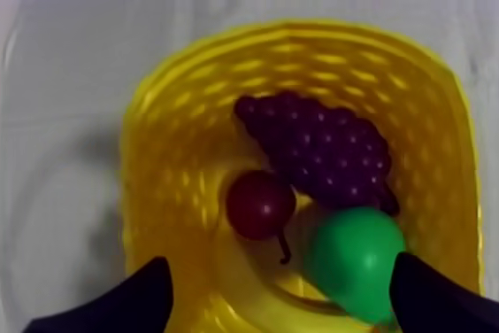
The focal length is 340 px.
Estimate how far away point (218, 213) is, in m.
0.266
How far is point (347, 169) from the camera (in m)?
0.234
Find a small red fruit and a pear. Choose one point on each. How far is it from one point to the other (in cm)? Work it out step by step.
Small red fruit: at (259, 204), depth ≈ 23.7 cm
Pear: at (354, 258), depth ≈ 21.4 cm
Gap across the image ≈ 7.1 cm
Depth gap = 23.7 - 21.4 = 2.3 cm
Straight-line distance = sqrt(gap across the image^2 + depth gap^2) = sqrt(7.1^2 + 2.3^2) = 7.5 cm
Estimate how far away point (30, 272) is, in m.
0.295
